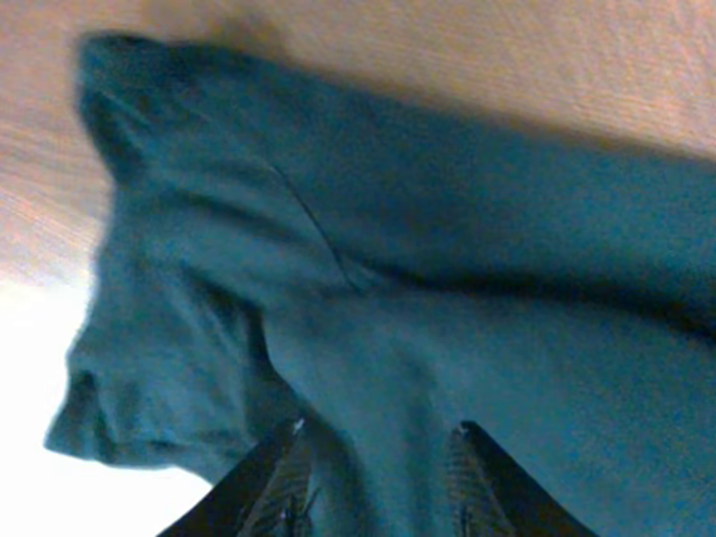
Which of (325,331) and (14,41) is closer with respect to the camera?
(325,331)

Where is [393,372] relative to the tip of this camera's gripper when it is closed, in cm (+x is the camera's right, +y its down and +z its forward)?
(1.0, 0.3, 8.2)

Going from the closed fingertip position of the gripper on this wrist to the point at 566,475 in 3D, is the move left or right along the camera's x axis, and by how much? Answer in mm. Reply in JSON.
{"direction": "right", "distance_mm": 64}

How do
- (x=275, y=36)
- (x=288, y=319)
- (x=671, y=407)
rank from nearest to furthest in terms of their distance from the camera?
(x=671, y=407), (x=288, y=319), (x=275, y=36)

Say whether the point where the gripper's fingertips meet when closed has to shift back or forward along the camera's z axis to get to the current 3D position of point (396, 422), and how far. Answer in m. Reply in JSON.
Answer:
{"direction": "forward", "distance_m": 0.082}

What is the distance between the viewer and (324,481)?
0.621 ft

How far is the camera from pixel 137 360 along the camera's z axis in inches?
8.72

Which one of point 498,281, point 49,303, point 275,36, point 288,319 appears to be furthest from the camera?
point 49,303

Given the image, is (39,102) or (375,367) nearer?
(375,367)

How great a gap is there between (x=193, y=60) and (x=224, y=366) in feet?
0.434

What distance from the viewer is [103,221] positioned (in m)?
0.257

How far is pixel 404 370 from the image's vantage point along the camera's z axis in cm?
17.5

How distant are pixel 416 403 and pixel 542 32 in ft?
0.466

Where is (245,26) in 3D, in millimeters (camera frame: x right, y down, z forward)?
(-52, -112, 223)

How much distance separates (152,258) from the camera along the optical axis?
22.2 cm

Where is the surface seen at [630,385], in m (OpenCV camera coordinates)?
(0.085, 0.037, 0.147)

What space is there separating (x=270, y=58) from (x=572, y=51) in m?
0.127

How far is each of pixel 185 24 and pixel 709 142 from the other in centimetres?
22.9

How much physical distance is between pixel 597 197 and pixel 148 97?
0.189 m

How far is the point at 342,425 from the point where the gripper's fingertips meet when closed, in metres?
0.094

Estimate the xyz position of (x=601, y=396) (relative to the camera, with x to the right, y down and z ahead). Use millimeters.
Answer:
(77, 40, 149)

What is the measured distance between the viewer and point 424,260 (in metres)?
0.184

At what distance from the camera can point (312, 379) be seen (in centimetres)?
18.8

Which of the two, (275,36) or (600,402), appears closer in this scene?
(600,402)

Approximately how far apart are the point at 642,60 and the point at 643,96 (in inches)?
0.48

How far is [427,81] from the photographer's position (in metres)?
0.189

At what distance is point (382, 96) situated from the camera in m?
0.194
